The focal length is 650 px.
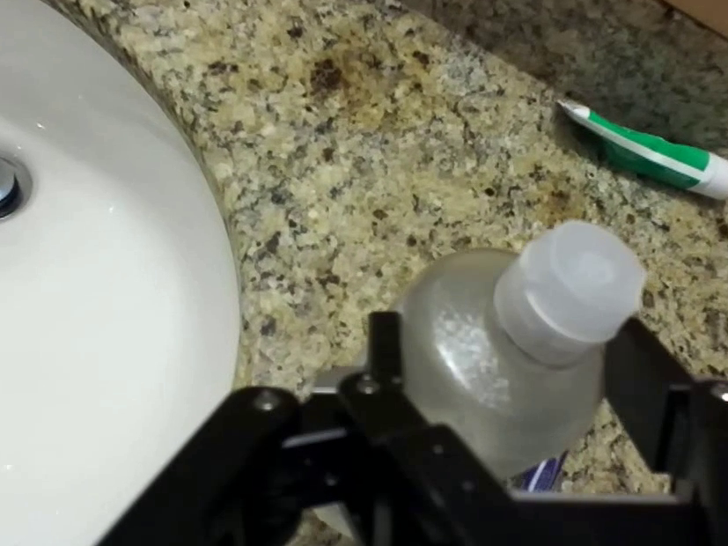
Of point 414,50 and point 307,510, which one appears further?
point 414,50

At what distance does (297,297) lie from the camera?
30.0cm

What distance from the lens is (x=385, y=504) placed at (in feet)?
0.334

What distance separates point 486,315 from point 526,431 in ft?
0.092

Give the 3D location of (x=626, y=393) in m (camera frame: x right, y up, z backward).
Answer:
(0.063, -0.029, -0.152)

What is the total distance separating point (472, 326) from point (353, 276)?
0.554 feet

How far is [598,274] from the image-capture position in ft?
0.435

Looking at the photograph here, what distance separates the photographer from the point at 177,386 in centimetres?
37.9

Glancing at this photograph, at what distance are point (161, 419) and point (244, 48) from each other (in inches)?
8.32

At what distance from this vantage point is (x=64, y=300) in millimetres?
407

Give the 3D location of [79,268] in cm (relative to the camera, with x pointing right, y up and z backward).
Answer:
(-17.9, 0.3, -41.8)

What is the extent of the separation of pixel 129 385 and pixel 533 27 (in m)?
0.321

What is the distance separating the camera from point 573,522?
8.9 cm

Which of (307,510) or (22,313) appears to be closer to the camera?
(307,510)

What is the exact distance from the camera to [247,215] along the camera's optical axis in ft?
1.018

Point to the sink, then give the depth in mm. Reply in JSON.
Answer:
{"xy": [95, 327], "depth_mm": 401}

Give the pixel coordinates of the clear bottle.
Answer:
[501, 389]

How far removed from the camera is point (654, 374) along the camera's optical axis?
0.136 metres

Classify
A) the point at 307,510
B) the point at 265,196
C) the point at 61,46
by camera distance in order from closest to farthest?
the point at 307,510 → the point at 265,196 → the point at 61,46
